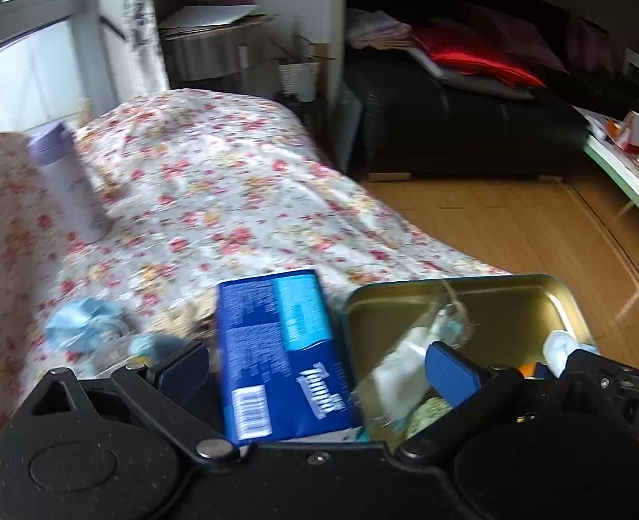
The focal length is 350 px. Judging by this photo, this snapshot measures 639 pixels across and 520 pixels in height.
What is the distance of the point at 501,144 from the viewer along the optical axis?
107.4 cm

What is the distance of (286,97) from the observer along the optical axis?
1.118 m

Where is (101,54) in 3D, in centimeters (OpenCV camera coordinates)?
(-84.7, -80.1, 98.1)

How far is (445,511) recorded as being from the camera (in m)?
0.044

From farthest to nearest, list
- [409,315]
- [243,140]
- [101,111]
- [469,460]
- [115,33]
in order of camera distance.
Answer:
[101,111], [115,33], [243,140], [409,315], [469,460]

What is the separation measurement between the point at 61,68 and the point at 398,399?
1.581 metres

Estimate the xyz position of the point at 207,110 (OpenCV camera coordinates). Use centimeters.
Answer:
(-25.4, -33.7, 70.8)

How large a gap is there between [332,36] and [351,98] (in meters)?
0.286

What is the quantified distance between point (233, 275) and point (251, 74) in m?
0.794

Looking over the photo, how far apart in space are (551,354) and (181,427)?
0.342m

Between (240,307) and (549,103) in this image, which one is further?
(549,103)

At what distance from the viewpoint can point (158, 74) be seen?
0.798 metres

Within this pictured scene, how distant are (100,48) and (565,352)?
157.6 centimetres

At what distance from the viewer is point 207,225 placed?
0.452 meters

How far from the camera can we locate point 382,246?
17.83 inches

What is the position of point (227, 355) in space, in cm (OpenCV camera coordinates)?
(-7.2, 7.4, 25.8)

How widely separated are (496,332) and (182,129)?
661mm

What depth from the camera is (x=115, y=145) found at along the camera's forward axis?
561 mm

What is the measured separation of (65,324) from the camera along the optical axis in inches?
11.17

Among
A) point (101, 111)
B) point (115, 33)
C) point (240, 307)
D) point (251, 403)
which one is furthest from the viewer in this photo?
point (101, 111)

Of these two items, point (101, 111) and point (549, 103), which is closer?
point (549, 103)

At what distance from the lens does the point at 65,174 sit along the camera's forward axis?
358 millimetres
